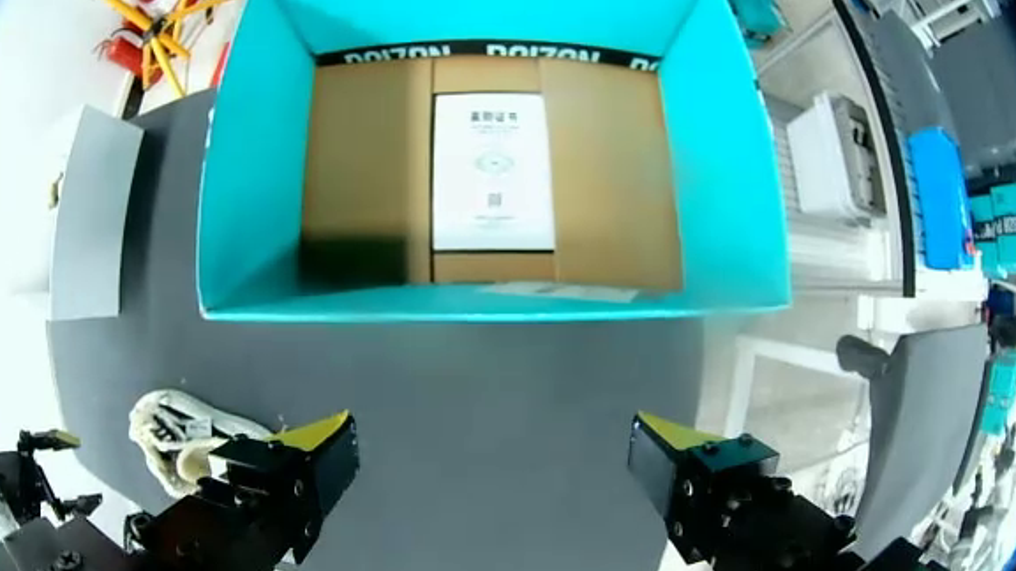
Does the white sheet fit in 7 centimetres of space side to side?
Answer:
No.
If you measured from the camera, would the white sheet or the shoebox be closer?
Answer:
The shoebox.
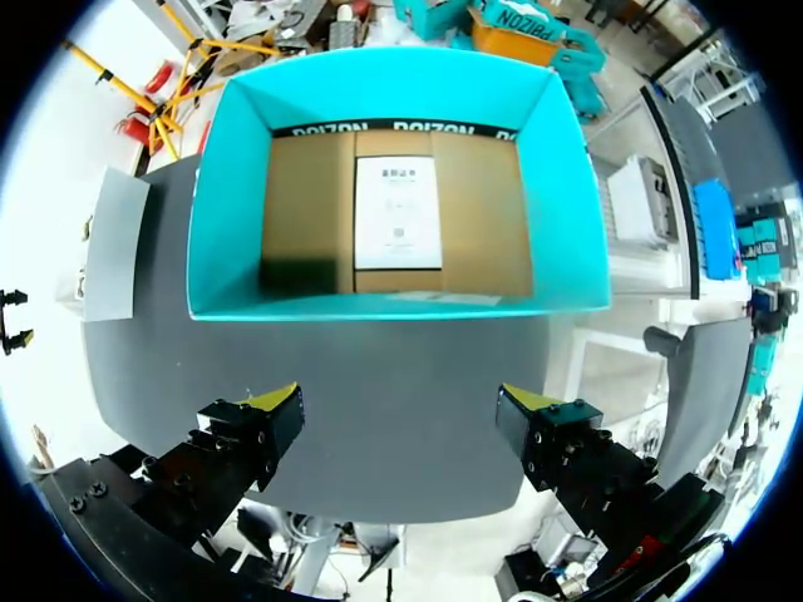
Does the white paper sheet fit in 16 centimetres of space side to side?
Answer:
Yes.
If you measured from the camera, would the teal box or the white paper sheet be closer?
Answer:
The teal box.
